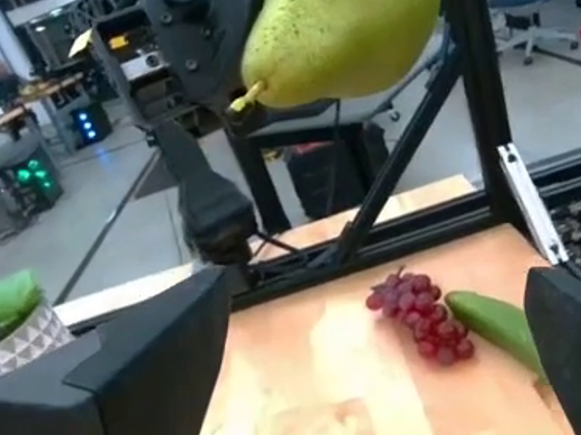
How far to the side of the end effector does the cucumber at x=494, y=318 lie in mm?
141 to the right
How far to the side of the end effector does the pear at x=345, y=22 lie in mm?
5 to the left
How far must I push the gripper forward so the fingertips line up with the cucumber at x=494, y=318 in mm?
311
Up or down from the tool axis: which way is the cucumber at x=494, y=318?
down
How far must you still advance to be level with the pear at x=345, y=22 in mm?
96
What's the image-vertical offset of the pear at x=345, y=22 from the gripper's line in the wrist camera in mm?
57 up
